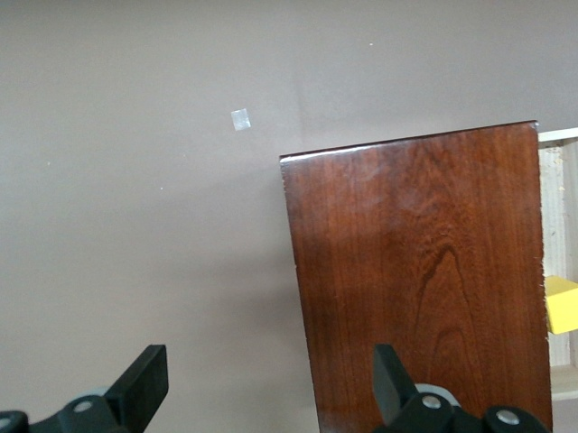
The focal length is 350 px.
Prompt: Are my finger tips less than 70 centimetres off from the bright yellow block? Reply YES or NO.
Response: YES.

